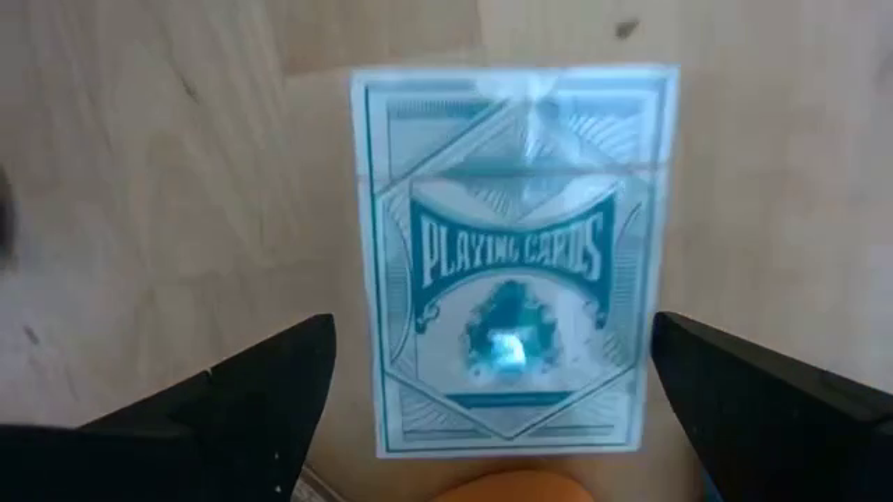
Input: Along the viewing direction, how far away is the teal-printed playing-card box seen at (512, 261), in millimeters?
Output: About 100 mm.
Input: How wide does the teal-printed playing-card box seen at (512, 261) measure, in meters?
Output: Around 0.067 m, I'd say.
